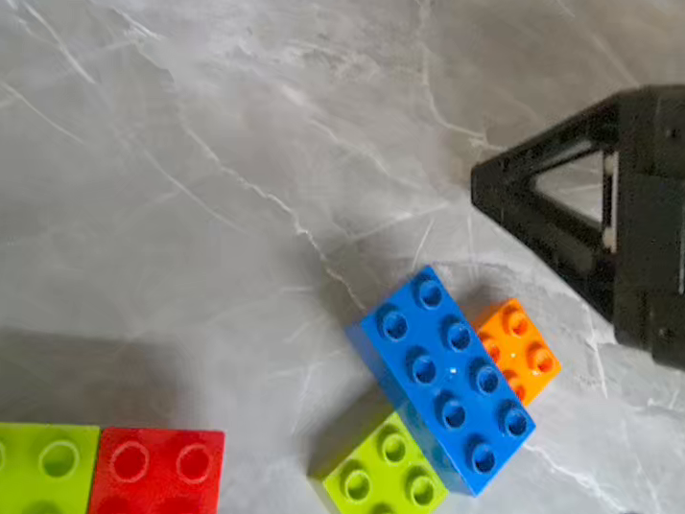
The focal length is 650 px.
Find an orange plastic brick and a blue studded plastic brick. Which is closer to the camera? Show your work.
Orange plastic brick: pixel (507, 332), depth ≈ 24.1 cm
Blue studded plastic brick: pixel (456, 404), depth ≈ 20.9 cm
Comparison: 20.9 < 24.1
Closer to the camera: blue studded plastic brick
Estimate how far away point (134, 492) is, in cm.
16.7
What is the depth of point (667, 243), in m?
0.16
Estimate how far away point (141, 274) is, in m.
0.22
